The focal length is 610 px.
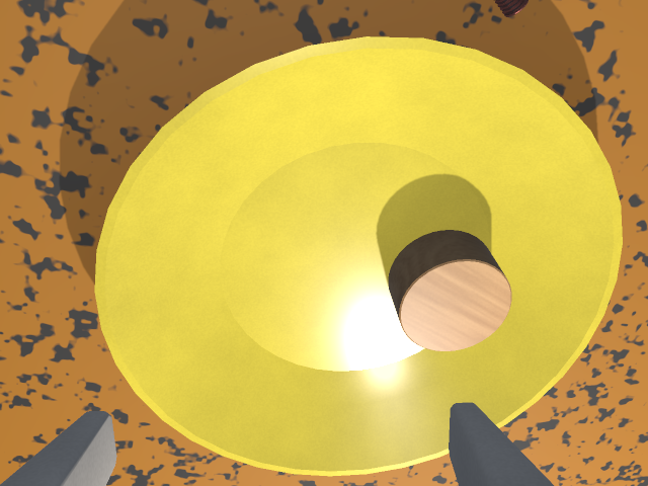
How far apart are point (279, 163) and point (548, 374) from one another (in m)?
0.132

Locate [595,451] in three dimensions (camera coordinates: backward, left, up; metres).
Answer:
(-0.302, -0.134, -0.102)

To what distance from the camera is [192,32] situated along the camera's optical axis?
0.180 m

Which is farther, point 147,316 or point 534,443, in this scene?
point 534,443

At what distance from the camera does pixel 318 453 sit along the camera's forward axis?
25.0 cm

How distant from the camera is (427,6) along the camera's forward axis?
0.183m

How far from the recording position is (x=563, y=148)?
18.9 centimetres

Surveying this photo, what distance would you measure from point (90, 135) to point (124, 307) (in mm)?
56

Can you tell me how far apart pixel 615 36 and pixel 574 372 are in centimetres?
14.6

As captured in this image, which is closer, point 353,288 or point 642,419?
point 353,288

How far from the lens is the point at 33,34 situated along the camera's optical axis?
0.176m

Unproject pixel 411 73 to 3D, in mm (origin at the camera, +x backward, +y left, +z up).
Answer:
(-173, -25, 48)

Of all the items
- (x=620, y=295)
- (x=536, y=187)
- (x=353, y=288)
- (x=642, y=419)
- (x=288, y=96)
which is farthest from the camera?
(x=642, y=419)

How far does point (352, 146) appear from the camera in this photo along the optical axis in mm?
200

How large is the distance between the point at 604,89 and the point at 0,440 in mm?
269

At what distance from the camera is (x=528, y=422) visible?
0.938ft

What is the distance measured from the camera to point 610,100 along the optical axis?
20.6 centimetres
